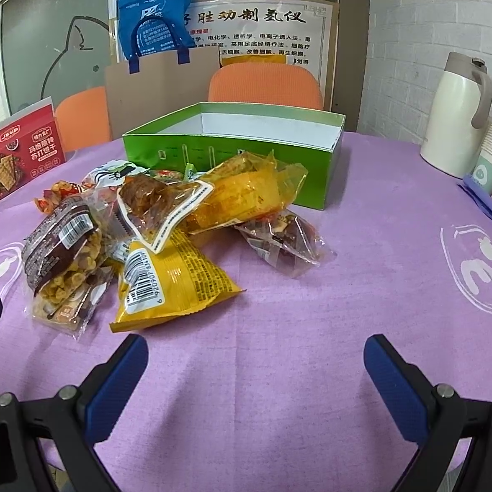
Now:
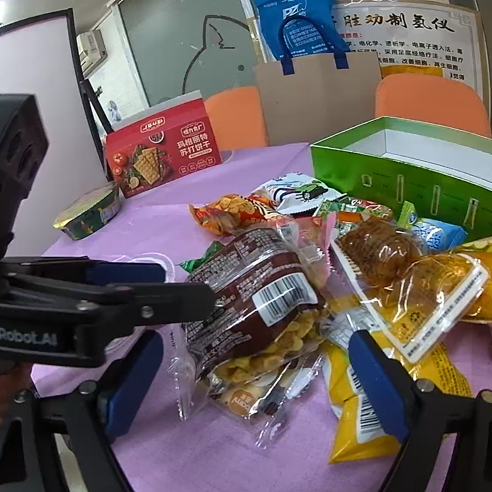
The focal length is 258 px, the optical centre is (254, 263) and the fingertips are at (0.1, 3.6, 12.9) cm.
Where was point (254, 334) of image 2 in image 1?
[60, 256]
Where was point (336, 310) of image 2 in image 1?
[119, 239]
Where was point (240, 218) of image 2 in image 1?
[60, 194]
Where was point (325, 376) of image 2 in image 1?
[118, 286]
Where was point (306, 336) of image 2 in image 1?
[97, 258]
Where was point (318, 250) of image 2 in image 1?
[105, 203]
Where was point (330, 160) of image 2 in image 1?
[140, 144]
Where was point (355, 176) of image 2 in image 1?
[155, 153]
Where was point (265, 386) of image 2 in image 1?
[77, 300]
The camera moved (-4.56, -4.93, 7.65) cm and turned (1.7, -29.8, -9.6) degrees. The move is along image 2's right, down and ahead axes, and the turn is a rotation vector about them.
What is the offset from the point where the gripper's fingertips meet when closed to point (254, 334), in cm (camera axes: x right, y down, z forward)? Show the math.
In image 1: (60, 256)
Lens distortion: too large to triangulate
Estimated depth ≈ 11.9 cm
Right of the camera = (x - centre x) · depth / focal length = (254 - 254) · 11.9 / 258 = 0.0 cm
Down from the camera = (y - centre y) · depth / focal length = (334 - 263) · 11.9 / 258 = 3.3 cm
From the fingertips = (right, down, depth) - fingertips = (0.0, 3.3, 11.9) - (0.1, 3.6, 12.9) = (-0.1, -0.3, -1.0) cm
Between the fingers? yes
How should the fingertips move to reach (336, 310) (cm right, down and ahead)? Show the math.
In image 1: (119, 239)
Lens distortion: too large to triangulate
Estimated depth ≈ 13.9 cm
Right of the camera ≈ 4.7 cm
Down from the camera ≈ 2.6 cm
From the fingertips = (right, down, depth) - fingertips = (4.7, 2.6, 13.9) - (0.1, 3.6, 12.9) = (4.6, -1.0, 1.0) cm
Between the fingers? maybe
